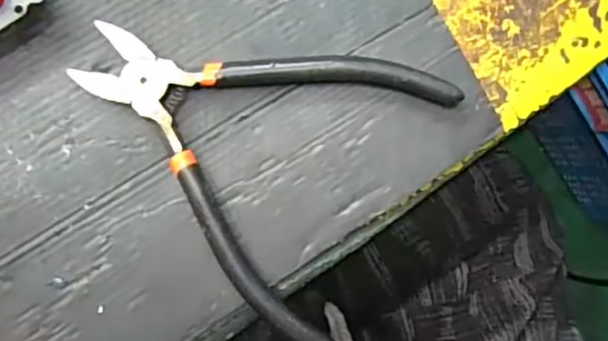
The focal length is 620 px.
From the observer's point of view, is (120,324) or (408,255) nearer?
(120,324)

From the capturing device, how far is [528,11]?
27.2cm

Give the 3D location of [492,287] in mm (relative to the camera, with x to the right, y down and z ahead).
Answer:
(123, 76, 398)

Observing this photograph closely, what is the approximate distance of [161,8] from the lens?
252mm

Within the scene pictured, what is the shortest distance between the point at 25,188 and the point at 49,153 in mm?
16

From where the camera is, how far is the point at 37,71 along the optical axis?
0.249 metres

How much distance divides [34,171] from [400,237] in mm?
242

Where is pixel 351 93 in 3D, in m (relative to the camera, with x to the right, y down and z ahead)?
(0.020, -0.033, 0.262)

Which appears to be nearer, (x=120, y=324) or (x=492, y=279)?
(x=120, y=324)

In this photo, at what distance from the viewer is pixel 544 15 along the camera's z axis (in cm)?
27.3

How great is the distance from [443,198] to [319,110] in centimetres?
18.5

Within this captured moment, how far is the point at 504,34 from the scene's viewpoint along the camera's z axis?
0.891ft

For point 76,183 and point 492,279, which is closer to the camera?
point 76,183

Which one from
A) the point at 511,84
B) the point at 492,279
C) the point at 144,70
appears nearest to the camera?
the point at 144,70

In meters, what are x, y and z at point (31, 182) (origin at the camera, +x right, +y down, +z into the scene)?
(-0.107, 0.005, 0.249)

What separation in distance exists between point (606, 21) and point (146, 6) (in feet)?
0.670

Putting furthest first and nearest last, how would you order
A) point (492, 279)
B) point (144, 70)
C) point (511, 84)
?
point (492, 279) > point (511, 84) > point (144, 70)

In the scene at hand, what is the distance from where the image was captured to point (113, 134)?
251mm

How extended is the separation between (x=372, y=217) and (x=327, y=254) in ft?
0.081

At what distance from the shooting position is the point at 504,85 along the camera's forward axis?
27.1 cm

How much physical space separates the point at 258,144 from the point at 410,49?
77 millimetres

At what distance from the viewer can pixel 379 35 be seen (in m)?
0.262

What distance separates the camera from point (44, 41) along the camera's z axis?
24.8cm
